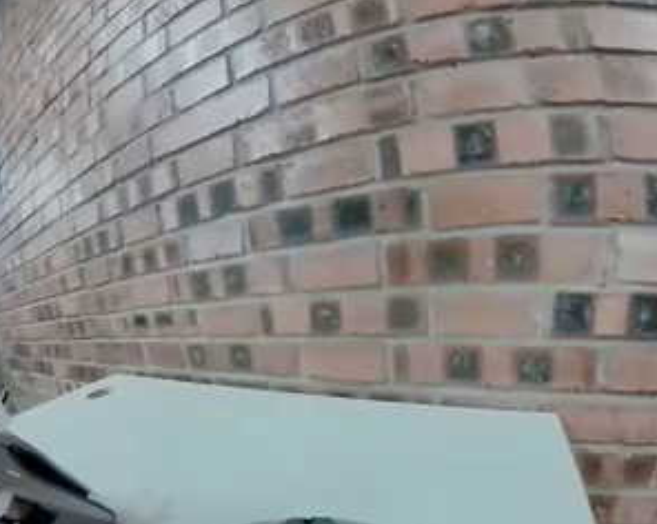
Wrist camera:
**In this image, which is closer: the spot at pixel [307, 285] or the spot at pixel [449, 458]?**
the spot at pixel [449, 458]

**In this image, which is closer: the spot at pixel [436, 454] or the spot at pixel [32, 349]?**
the spot at pixel [436, 454]

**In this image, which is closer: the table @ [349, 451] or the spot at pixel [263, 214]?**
the table @ [349, 451]

